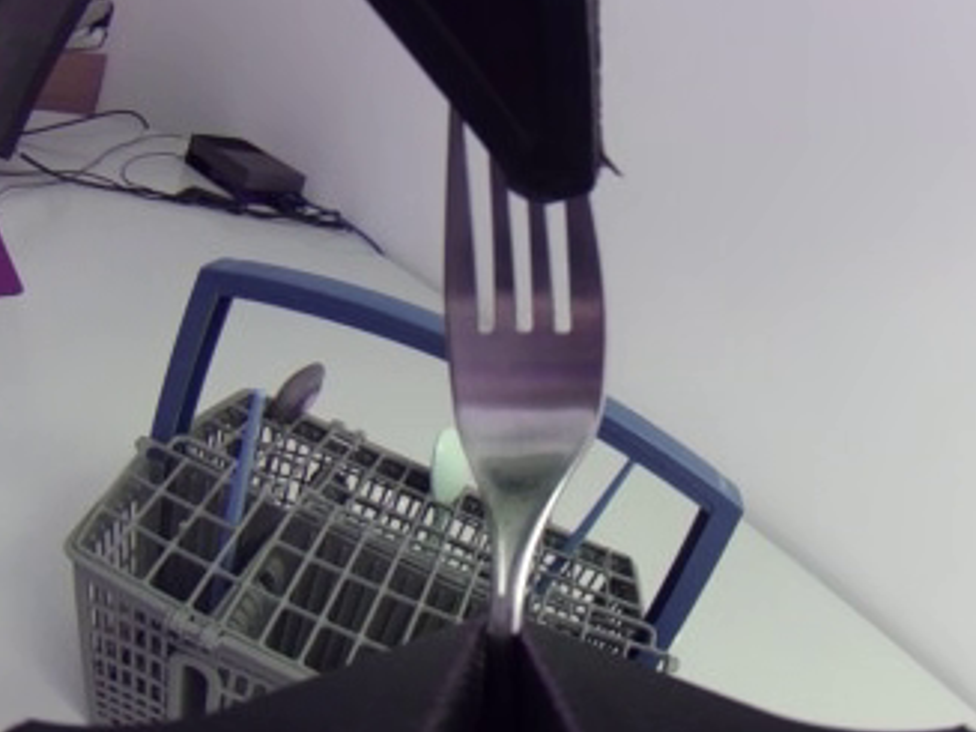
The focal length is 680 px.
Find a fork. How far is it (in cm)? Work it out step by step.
Pixel: (523, 374)
Edge pixels: (452, 376), (601, 376)
Size in the image = 601 - 452 = 149 px
True size ~ 2.4 cm
Distance = focal length * true size / size in the image = 680 * 2.4 / 149 = 11.0 cm
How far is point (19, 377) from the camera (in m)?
0.426
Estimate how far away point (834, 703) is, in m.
0.500
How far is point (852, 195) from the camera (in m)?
0.596
